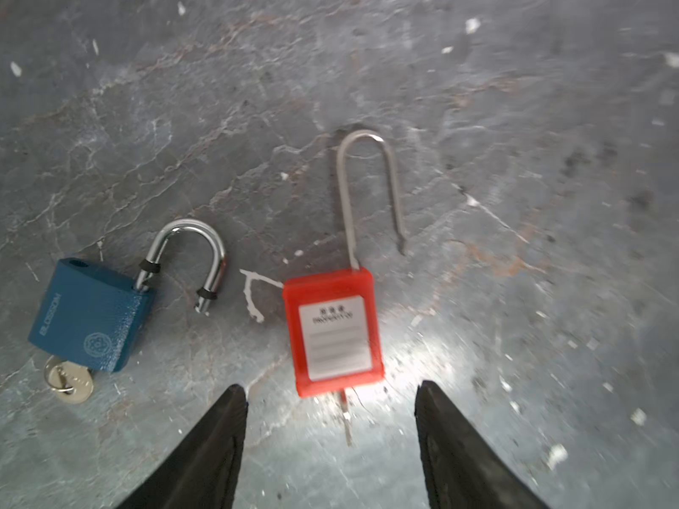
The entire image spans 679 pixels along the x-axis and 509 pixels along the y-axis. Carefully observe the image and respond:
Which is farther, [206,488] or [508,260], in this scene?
[508,260]

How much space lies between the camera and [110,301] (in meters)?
0.12

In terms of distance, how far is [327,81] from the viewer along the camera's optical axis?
0.13 metres

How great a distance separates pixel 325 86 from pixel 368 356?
0.376 feet

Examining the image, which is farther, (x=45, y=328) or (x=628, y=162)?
(x=628, y=162)

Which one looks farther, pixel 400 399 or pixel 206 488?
pixel 400 399

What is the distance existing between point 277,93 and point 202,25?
42 millimetres

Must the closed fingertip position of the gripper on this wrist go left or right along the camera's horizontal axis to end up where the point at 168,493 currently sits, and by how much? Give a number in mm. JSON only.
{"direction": "left", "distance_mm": 29}

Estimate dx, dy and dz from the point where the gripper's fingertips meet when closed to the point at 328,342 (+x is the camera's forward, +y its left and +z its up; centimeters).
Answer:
(2.5, 0.1, 1.2)

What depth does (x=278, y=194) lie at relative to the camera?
0.433 feet

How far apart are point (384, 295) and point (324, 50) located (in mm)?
111

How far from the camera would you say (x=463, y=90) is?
137 mm

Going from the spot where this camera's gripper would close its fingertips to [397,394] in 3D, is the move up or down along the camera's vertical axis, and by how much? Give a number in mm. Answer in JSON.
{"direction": "down", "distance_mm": 20}

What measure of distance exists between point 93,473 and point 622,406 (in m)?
0.28

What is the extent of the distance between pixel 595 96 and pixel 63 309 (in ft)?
0.86

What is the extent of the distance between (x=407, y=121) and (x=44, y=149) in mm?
162

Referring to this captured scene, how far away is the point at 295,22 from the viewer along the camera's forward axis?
0.12 meters

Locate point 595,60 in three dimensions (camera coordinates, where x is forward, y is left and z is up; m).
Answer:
(0.143, -0.129, 0.092)

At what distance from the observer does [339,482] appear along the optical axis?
15.2 centimetres

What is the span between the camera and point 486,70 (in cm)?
13.7

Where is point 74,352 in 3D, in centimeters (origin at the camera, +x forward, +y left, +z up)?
(11.6, 10.9, -3.8)

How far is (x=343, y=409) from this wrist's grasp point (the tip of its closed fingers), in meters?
0.06

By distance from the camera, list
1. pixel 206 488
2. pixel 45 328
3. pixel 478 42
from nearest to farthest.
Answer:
pixel 206 488 → pixel 45 328 → pixel 478 42

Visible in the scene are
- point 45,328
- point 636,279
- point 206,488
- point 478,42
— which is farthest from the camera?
point 636,279

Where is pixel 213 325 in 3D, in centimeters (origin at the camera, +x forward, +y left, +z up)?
(13.5, 6.0, -3.1)

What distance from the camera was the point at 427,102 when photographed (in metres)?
0.14

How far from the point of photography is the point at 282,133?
0.13 m
